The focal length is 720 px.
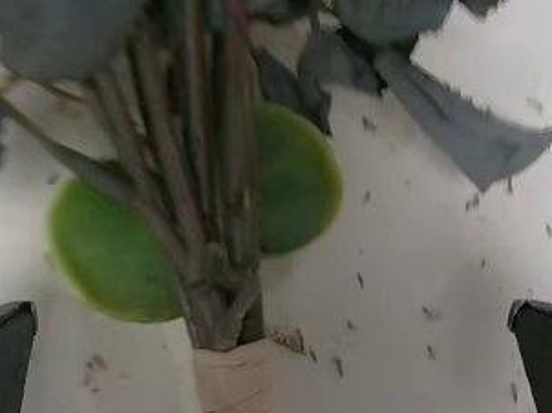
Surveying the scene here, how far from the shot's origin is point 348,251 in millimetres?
132

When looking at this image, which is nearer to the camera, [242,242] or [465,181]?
[242,242]

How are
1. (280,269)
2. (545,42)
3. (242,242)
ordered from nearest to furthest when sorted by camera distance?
1. (242,242)
2. (280,269)
3. (545,42)

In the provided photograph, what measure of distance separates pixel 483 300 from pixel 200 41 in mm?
75

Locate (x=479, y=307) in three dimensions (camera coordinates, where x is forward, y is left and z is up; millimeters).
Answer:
(139, -38, -19)

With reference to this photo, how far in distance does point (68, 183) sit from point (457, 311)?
0.245 feet

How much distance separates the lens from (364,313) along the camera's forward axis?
0.131 m

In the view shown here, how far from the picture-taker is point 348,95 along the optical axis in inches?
5.47

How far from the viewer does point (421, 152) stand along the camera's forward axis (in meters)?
0.142

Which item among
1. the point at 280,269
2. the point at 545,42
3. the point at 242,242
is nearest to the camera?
the point at 242,242

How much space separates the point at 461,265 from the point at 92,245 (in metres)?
0.070

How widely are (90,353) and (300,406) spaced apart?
1.47 inches

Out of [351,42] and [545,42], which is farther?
[545,42]

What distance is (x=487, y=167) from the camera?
144 millimetres

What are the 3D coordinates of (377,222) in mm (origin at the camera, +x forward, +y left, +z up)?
(135, -19, -3)

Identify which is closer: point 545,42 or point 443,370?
point 443,370

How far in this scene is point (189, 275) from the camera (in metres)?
0.102

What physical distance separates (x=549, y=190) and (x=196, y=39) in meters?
0.085

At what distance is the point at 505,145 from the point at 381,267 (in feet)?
0.115

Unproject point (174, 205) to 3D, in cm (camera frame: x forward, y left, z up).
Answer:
(10.2, 1.4, 0.0)

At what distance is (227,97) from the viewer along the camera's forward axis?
0.102 m

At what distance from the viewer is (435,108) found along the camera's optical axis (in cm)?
13.9

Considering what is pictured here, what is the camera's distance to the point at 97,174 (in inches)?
4.29
